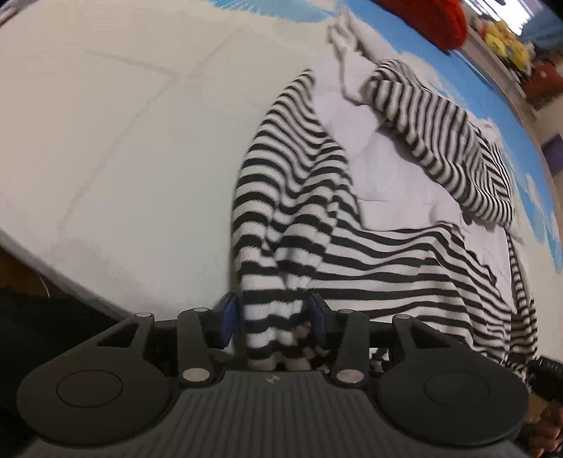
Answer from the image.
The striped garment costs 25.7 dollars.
How much deeper does the point at <397, 126> sit in the image than the point at <233, 68>? I need it in m.
0.033 m.
Measured from the camera, is the point at <103, 112> farther than the point at <162, 79>?
Nope.
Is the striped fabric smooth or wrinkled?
Wrinkled
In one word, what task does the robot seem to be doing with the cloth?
Folding
What depth does the camera see the point at <327, 75> at? I need it in m.
0.247 m.
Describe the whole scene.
A black-and-white striped garment with plain pale areas lies on a pale surface with blue areas near its far edge. A black two-fingered gripper reaches in from the bottom of the view. Red and yellow things are partly visible in the background at the top right.
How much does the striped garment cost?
The striped garment costs 25.7 dollars.
Is it the case that the striped garment near <352, 226> is closer to the camera than the point at <282, 354>?
Nope.
